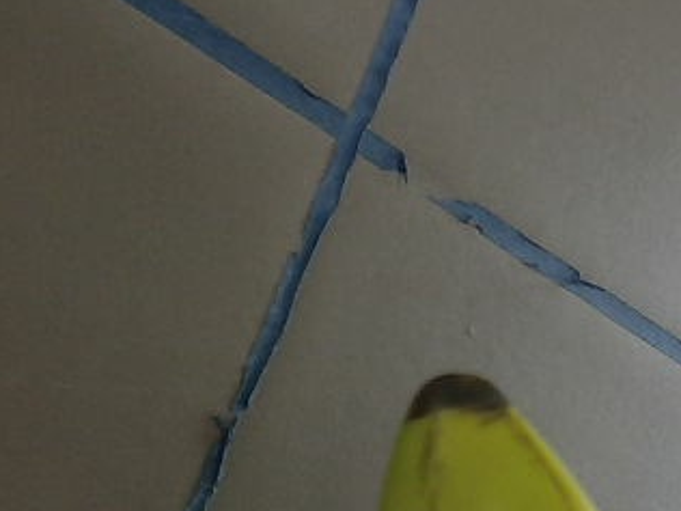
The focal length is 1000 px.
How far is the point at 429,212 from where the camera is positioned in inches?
14.80

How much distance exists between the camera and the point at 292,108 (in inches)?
13.58

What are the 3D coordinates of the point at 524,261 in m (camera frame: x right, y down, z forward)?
(0.075, 0.002, 0.403)

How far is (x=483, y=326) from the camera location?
391 millimetres

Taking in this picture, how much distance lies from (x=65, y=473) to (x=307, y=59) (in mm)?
155

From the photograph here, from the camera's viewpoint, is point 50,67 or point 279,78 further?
point 279,78

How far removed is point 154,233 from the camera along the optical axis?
0.319 metres

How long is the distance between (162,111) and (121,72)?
0.65 inches

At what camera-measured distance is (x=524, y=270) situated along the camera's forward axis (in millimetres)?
403

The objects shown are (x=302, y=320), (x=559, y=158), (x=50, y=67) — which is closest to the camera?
(x=50, y=67)

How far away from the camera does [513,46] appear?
39.7 cm

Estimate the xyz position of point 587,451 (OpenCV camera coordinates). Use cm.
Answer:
(10.7, 8.5, 42.4)

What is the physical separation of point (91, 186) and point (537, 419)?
20.4 centimetres

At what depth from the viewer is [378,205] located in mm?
364

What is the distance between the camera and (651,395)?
446 mm

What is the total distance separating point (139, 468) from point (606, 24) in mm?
265

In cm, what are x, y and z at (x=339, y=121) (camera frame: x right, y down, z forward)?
(0.0, -4.7, 35.5)

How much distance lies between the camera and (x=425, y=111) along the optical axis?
375 mm

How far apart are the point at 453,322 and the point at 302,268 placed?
70 mm

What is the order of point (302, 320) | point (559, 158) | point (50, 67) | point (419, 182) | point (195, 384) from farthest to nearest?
point (559, 158), point (419, 182), point (302, 320), point (195, 384), point (50, 67)

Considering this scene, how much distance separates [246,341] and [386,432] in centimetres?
6.7

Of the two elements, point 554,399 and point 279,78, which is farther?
point 554,399

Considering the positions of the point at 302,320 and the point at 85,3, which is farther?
the point at 302,320
